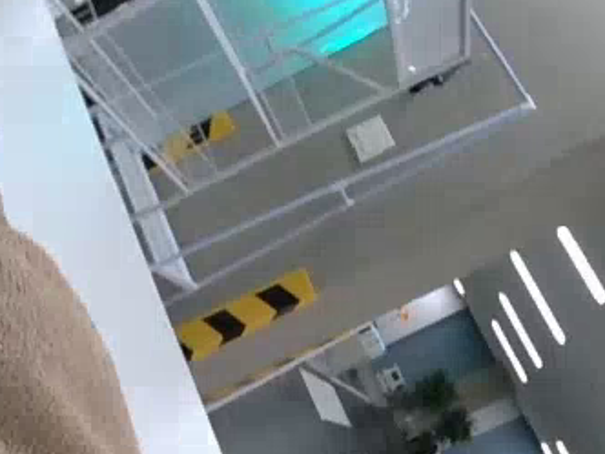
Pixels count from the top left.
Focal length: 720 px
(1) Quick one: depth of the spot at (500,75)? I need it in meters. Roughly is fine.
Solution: Its depth is about 2.3m.
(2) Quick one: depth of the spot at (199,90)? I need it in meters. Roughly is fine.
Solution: Its depth is about 2.3m.
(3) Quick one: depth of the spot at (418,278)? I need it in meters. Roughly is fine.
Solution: Its depth is about 2.6m.
